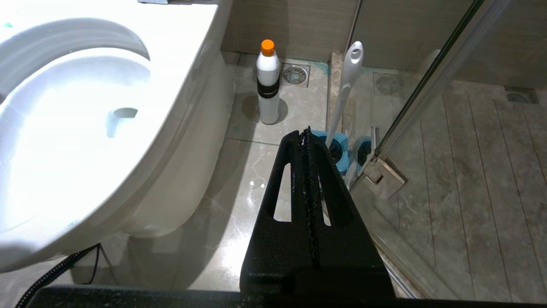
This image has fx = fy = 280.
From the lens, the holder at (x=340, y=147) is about 59.9 centimeters away.
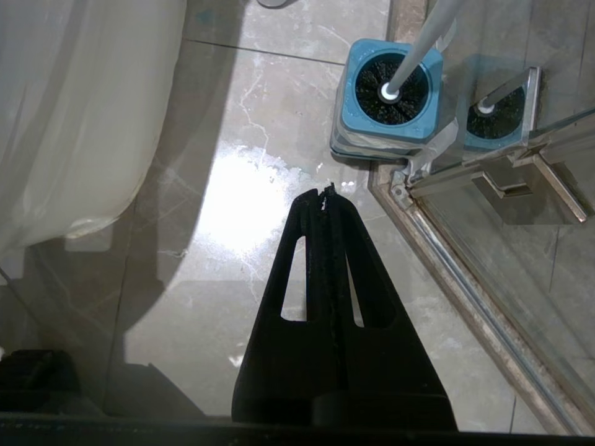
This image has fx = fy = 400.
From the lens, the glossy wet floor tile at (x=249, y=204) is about 57.3 centimeters away.
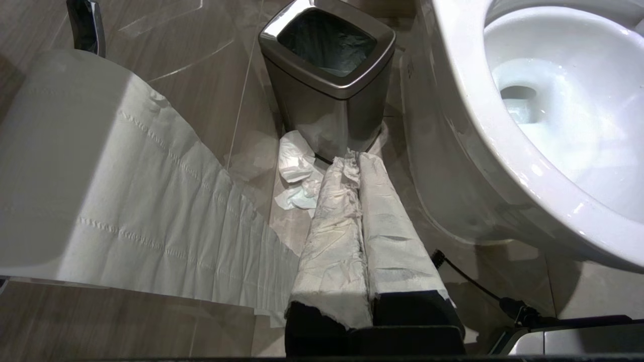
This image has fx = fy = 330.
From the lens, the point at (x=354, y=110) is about 62.2 centimeters away.
